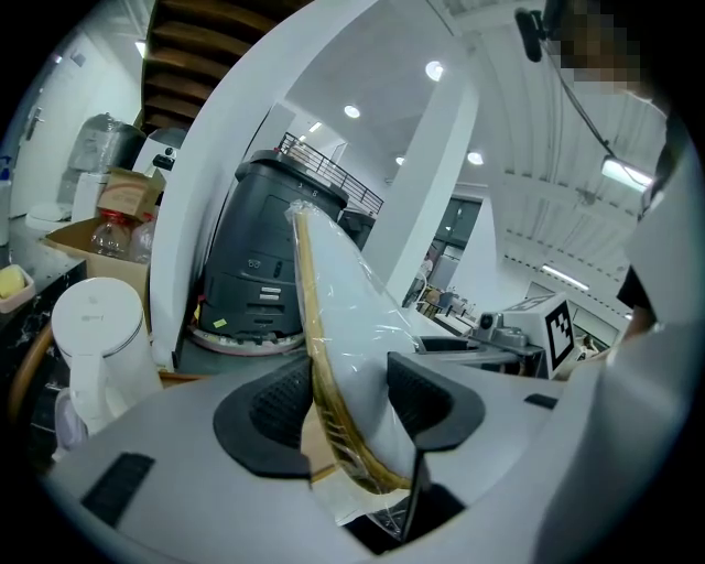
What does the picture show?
A gripper with black fingers holds a white item in clear plastic wrap, in a white room with a large dark container, a white kettle and cardboard boxes.
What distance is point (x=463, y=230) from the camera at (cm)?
about 524 cm
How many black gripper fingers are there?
Two fingers.
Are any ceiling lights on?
Yes, several ceiling lights are on.
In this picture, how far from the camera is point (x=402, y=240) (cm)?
about 71 cm
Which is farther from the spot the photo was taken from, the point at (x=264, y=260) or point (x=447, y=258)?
point (x=447, y=258)
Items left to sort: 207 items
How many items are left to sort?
There are 207 items left to sort.
